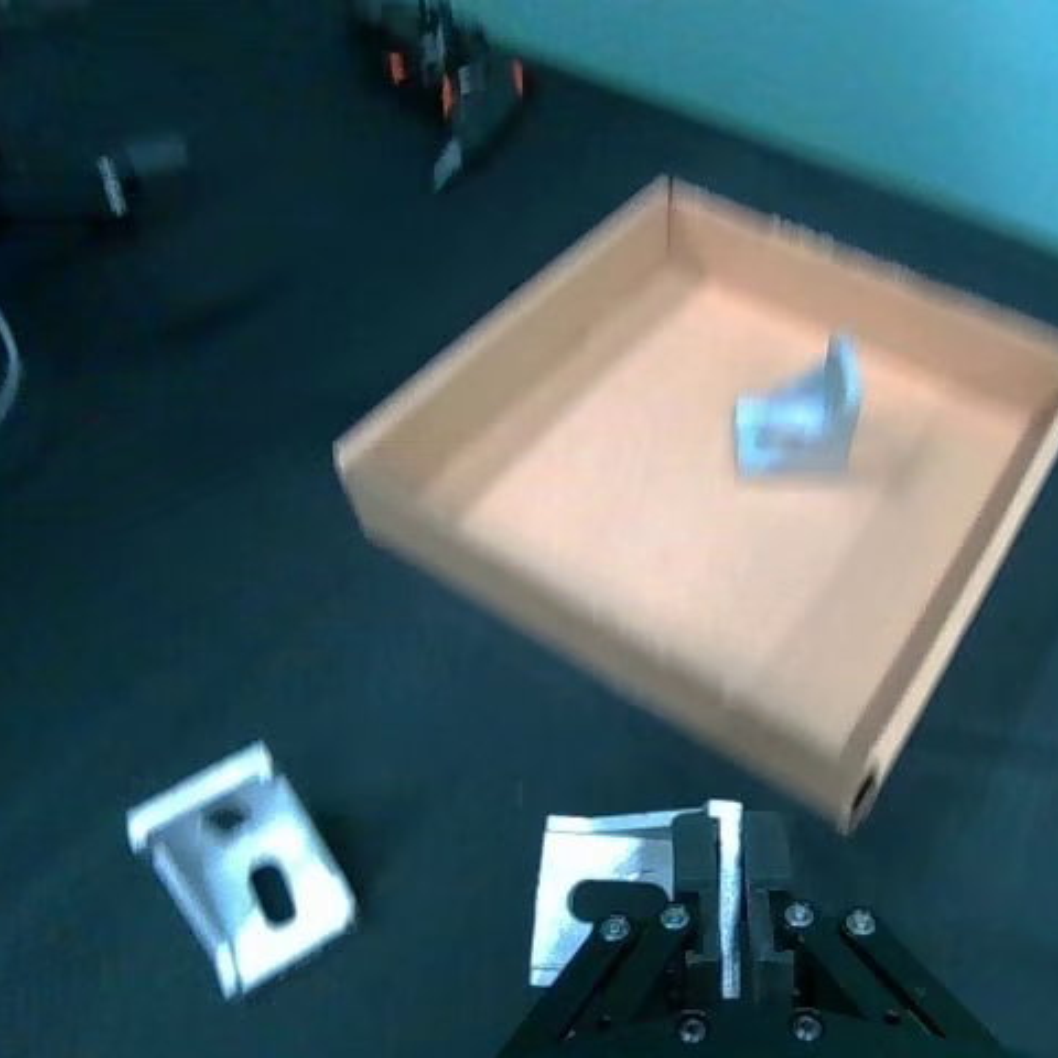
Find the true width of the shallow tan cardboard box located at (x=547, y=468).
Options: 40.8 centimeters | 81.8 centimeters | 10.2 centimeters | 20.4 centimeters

20.4 centimeters

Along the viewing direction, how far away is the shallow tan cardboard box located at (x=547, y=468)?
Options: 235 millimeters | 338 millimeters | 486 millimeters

338 millimeters

